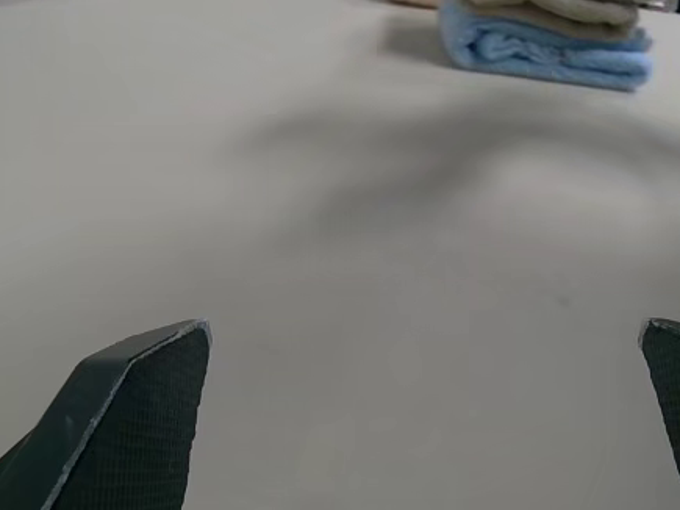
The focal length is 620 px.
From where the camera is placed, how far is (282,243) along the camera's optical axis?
248mm

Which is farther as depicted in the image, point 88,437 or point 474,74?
point 474,74

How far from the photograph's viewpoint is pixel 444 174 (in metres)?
0.312

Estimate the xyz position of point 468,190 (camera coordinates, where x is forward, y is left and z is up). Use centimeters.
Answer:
(30.0, -6.3, 3.2)

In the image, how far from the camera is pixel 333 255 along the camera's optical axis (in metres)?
0.244

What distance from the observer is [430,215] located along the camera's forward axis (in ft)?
0.908

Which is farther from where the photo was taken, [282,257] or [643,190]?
[643,190]

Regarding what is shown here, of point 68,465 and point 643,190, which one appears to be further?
point 643,190

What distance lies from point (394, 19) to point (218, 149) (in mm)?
316

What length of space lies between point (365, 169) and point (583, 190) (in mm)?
113

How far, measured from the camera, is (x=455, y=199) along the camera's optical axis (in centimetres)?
29.1

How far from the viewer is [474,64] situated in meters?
0.461

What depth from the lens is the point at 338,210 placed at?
10.78 inches

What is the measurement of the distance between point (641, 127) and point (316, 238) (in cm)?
26.5

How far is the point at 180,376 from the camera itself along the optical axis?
0.292ft

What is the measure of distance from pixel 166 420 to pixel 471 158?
276mm

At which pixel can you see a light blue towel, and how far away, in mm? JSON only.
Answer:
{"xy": [544, 52], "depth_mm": 458}

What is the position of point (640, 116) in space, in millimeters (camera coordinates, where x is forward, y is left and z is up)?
(415, -206, 95)
